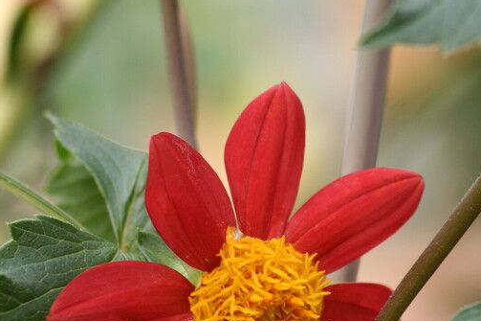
**Let's figure out how wide the green leaf at <110, 177> is. Measure in inches. Just the number.**
0.8

**For the yellow disc floret and the green leaf at <110, 177>, which is farther from the camera?**
green leaf

**Ignore everything else; how wide is the red petal at <267, 161>, in inches? Just the number.**
0.5

**Q: distance between the green leaf at <110, 177> and the yellow disc floret at <258, 310>, in inches? Just the number.**
2.6

